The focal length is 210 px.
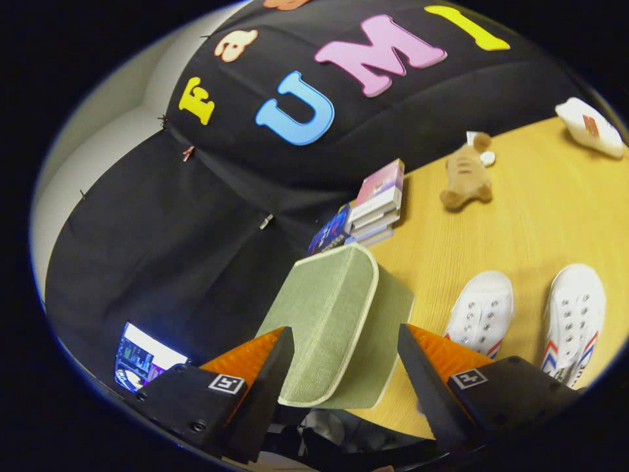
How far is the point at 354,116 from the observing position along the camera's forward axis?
0.667 meters

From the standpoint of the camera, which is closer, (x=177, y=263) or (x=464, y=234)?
(x=464, y=234)

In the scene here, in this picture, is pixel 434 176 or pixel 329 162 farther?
pixel 329 162

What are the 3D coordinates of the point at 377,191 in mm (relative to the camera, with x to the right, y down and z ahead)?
(181, -150, 596)

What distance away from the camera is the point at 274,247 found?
4.232 ft

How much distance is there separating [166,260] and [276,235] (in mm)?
707

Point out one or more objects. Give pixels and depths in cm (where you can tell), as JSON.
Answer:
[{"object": "white packet", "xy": [590, 126]}, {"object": "brown plush toy", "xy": [467, 177], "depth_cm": 37.0}, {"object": "wooden table", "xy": [511, 229], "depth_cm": 25.3}, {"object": "lit screen", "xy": [141, 357]}, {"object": "green fabric storage box", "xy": [394, 308], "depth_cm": 30.9}]

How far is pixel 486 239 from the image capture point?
29.4 cm

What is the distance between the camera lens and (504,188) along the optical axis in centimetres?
31.5

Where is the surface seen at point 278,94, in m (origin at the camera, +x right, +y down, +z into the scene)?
(-0.183, -0.685, 0.715)

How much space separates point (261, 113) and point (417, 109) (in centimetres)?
69.0

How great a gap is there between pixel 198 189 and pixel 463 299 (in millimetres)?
1465

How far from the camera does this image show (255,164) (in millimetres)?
1151

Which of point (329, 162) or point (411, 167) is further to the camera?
point (329, 162)

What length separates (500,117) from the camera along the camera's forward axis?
36.1cm

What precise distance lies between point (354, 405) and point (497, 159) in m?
0.689

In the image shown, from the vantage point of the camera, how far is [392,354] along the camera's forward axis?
0.276 m

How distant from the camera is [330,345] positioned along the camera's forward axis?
22.8 centimetres
